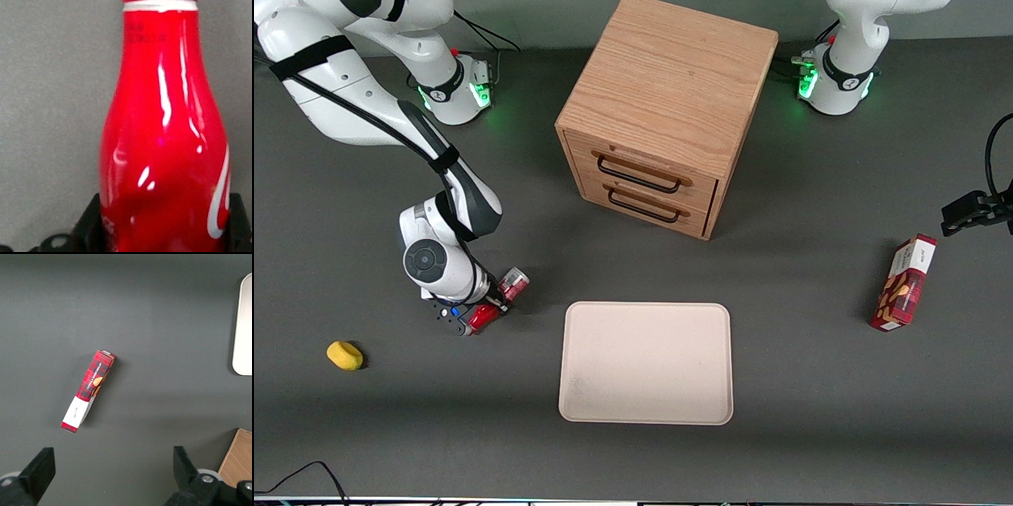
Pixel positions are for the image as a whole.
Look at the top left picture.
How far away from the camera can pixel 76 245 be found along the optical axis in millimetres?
114

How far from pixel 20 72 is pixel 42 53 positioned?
0.01m

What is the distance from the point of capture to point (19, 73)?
0.16 meters

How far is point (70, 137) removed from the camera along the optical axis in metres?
0.17

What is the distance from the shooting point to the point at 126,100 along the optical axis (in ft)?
0.38

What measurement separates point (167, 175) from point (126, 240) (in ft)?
0.09

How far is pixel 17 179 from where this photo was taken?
178 mm

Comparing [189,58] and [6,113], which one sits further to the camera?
[6,113]

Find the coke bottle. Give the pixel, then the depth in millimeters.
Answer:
(164, 136), 111 millimeters

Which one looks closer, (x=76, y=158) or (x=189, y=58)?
(x=189, y=58)

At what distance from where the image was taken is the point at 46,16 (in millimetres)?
155

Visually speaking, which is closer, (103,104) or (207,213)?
(207,213)

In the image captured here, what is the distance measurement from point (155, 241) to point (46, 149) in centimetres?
7.6

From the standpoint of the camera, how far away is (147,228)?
118 mm

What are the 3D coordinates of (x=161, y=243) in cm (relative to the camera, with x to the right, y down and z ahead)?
(1.2, 3.9, 11.9)

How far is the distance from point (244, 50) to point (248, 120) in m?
0.03

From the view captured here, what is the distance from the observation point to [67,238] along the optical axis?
0.386 ft

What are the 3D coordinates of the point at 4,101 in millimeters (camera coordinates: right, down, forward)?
(-54, -12, 168)
